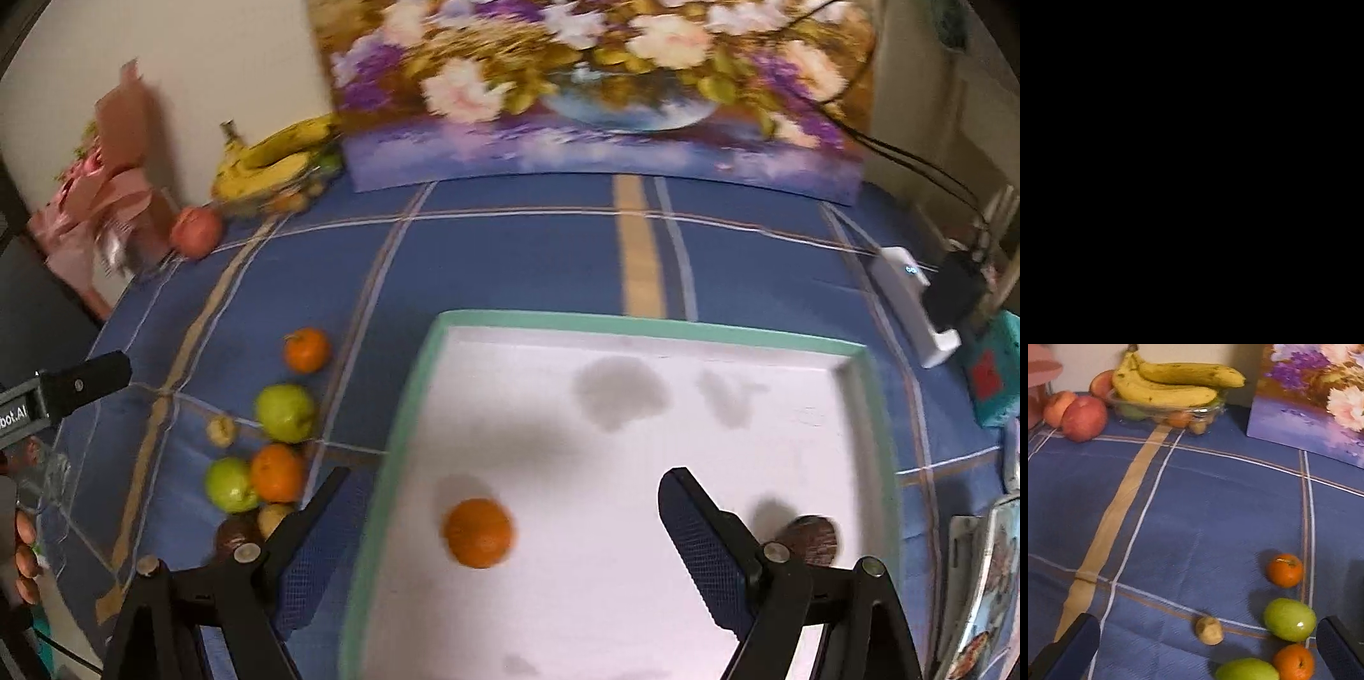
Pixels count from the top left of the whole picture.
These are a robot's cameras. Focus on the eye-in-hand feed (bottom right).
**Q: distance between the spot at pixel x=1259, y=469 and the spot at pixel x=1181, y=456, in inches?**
4.4 inches

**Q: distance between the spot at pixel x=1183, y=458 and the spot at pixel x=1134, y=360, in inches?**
8.2 inches

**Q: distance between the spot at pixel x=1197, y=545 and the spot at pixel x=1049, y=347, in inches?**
20.7 inches

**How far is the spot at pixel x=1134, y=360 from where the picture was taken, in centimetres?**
38.8 centimetres

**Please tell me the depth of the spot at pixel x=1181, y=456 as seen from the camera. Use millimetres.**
367 millimetres

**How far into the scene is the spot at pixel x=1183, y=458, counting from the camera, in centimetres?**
36.3 centimetres

